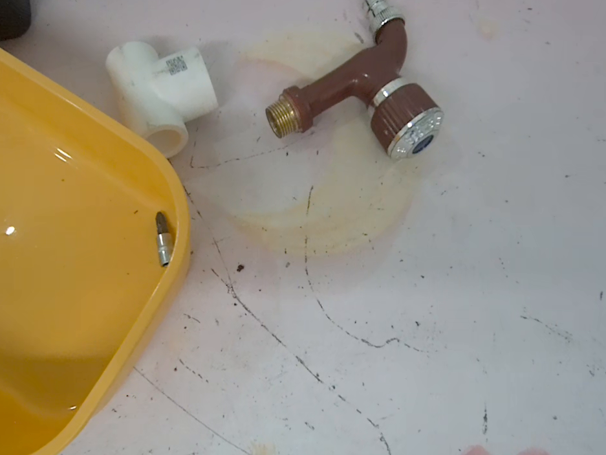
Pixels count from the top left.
Input: If the image were flipped horizontally, which would be further left, the brown tap at pixel (405, 122) or the white pipe fitting at pixel (163, 89)?
Output: The brown tap
Input: Which direction should a lid resting on the brown tap at pixel (405, 122) be shifted in the image to cover the white pipe fitting at pixel (163, 89) instead, left or right?
Output: Left
